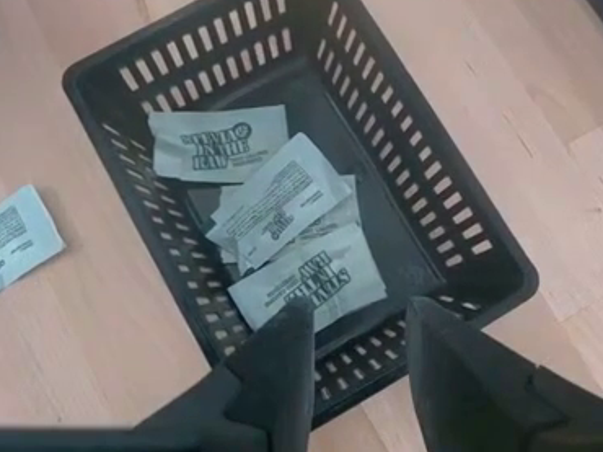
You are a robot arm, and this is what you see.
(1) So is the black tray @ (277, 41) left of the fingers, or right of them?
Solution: Left
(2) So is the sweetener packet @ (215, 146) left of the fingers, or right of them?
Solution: Left
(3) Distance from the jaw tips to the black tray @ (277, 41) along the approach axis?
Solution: 156 millimetres
